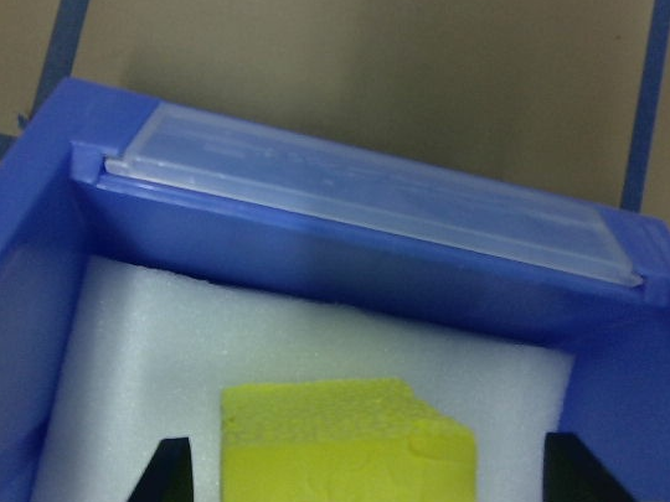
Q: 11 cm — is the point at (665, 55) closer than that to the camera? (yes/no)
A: no
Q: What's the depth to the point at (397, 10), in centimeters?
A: It's 23.3 cm away.
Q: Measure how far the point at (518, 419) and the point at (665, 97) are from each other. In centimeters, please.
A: They're about 15.7 cm apart.
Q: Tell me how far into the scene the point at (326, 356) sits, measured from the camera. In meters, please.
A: Depth: 0.202 m.
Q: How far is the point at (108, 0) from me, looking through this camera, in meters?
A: Depth: 0.214 m.
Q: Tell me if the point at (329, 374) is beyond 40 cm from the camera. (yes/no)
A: no
